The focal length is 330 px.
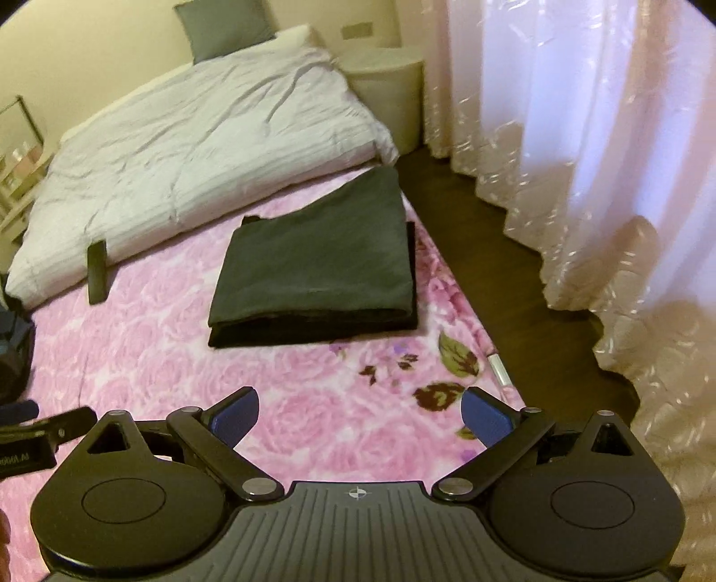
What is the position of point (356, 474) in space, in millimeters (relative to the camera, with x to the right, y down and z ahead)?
(-7, 199, 369)

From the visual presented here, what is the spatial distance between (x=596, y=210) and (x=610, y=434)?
826mm

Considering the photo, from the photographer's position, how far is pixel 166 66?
3.702ft

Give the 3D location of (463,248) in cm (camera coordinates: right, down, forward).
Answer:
(38.6, -23.7, 121.6)

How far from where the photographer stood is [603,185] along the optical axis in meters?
0.599

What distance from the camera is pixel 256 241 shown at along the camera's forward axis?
54.3cm

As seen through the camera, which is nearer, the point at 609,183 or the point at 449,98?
the point at 609,183

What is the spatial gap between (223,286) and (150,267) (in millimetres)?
341

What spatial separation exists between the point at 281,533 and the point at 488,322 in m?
1.079

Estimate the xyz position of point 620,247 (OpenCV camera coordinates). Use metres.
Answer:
(0.710, -0.174, 0.699)

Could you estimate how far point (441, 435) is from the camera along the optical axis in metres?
0.378

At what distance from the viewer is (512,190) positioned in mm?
1153

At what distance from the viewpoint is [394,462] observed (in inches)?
14.54

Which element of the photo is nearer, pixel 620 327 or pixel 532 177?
pixel 620 327

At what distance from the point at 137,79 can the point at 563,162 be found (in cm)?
197.7

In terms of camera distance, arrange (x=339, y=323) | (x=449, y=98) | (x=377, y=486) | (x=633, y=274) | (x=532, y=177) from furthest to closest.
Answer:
(x=449, y=98), (x=532, y=177), (x=633, y=274), (x=339, y=323), (x=377, y=486)

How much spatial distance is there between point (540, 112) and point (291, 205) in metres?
0.754

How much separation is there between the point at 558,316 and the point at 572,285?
15.9cm

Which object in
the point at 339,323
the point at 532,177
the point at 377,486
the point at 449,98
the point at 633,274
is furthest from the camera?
the point at 449,98

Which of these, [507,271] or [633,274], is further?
[507,271]

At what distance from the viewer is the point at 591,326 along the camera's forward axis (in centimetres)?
94.1

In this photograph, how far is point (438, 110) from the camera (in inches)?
51.21

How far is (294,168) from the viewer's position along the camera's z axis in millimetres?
684
